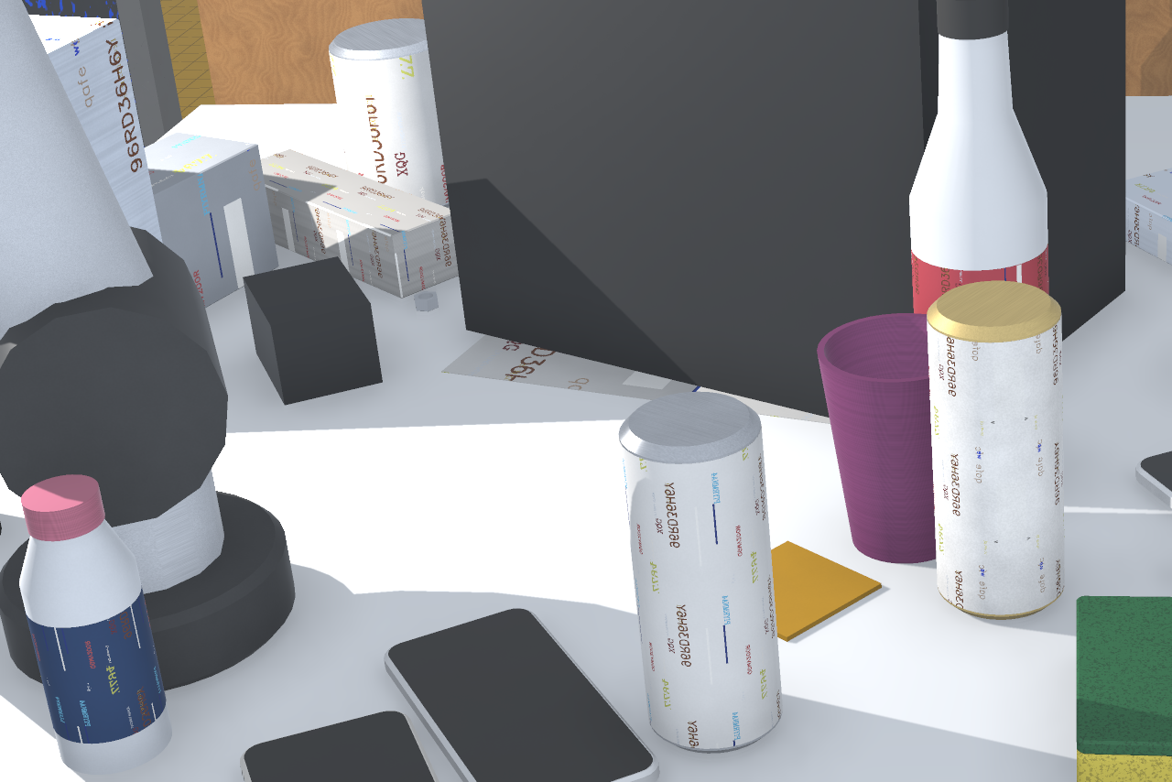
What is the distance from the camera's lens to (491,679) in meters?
0.932

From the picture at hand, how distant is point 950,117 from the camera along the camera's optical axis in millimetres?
979

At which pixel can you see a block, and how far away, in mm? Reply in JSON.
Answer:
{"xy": [312, 330], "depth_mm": 1197}

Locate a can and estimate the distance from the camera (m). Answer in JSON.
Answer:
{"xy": [702, 570], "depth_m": 0.844}

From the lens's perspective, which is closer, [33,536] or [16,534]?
[33,536]

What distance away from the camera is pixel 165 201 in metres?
1.297

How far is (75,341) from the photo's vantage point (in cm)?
90.1

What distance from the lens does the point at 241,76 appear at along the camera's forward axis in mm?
1731

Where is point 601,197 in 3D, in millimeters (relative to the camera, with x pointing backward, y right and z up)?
(-1167, 8, 99)

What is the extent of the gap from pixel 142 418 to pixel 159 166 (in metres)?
0.442

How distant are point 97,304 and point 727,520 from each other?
0.874 ft

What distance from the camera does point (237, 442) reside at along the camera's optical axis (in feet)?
3.851

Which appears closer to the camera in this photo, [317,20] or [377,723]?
[377,723]

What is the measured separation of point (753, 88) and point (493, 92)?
0.167 meters

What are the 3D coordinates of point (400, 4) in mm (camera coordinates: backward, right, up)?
(-1670, -136, 283)

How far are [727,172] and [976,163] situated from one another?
16.5 centimetres

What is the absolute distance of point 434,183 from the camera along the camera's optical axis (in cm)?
143.3

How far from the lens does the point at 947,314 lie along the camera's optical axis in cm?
90.6
